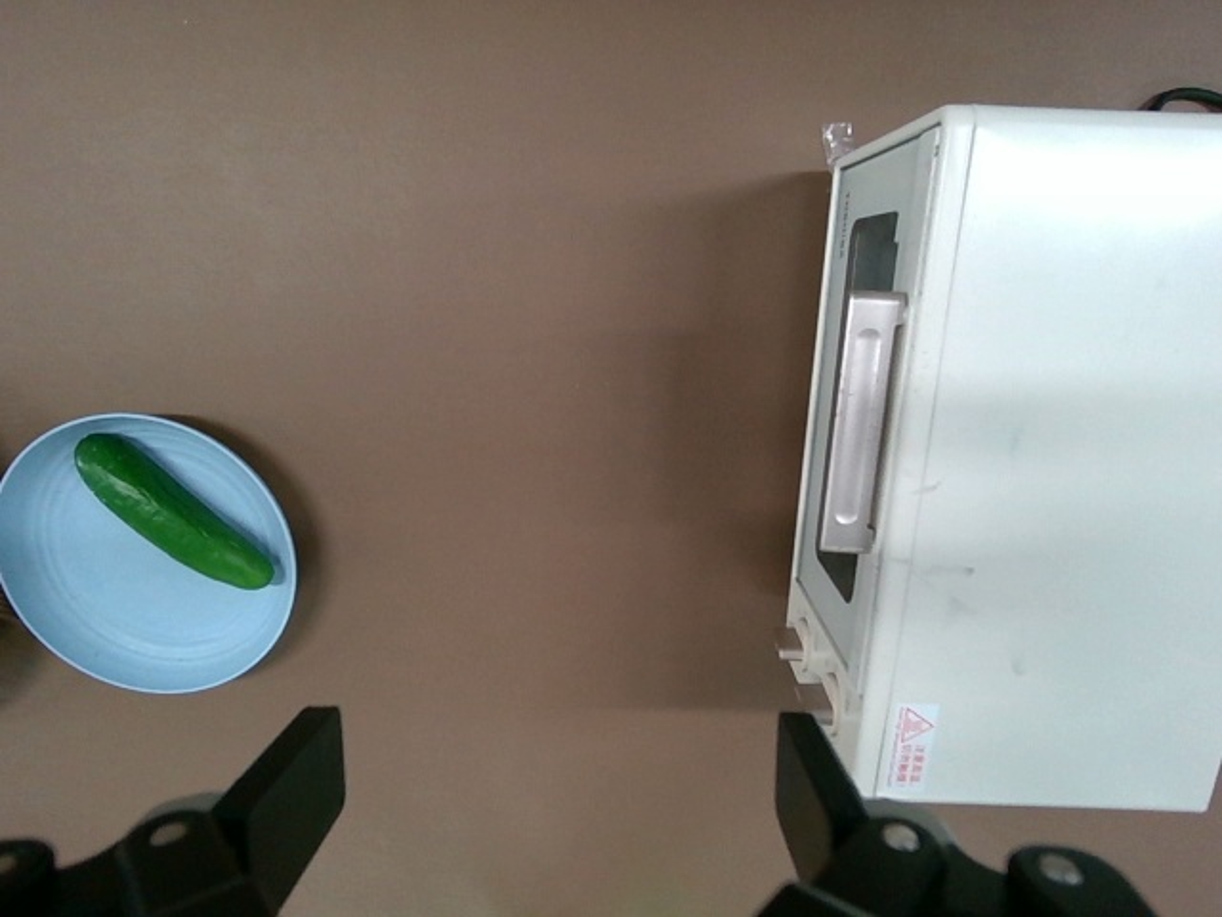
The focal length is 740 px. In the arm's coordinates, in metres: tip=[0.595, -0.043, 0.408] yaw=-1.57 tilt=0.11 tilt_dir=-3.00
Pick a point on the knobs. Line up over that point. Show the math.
Knobs: at (804, 660)
Going straight down, the gripper lands at: (599, 403)
Error right in the image: about 0.136 m
Error up in the image: about -0.166 m
Image right, in the arm's axes = (cos(yaw), sin(yaw)) = (cos(-1.57), sin(-1.57)) = (0.001, -1.000)
Image up, in the arm's axes = (-sin(yaw), cos(yaw)) = (1.000, 0.001)
Move = error right * image right + error up * image up = 0.136 * (0.001, -1.000) + (-0.166) * (1.000, 0.001) = (-0.166, -0.136) m
Goal = tip + move = (0.595, -0.043) + (-0.166, -0.136) = (0.429, -0.179) m
Length of the move = sqrt((-0.166)^2 + (-0.136)^2) = 0.215 m
Lined up already (within 0.02 m)? 0.215 >= 0.02, so no
